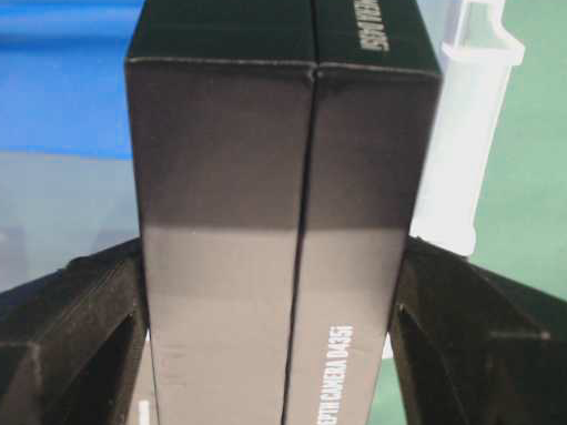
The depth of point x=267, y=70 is 4 inches.
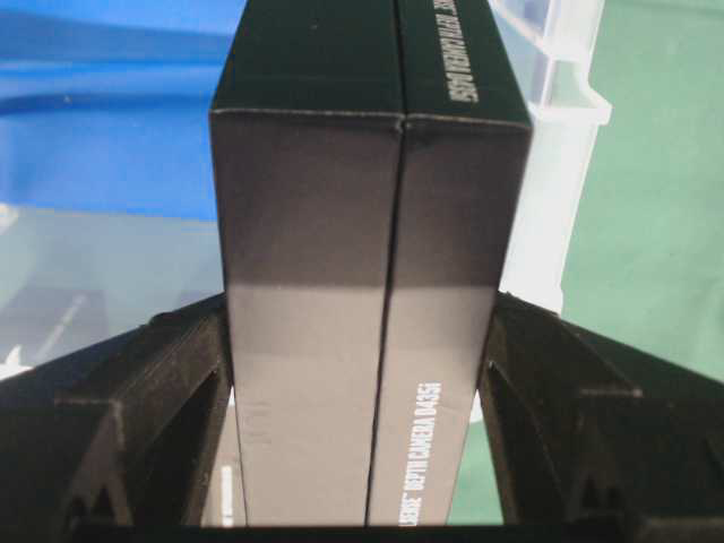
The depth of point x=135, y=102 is 15 inches.
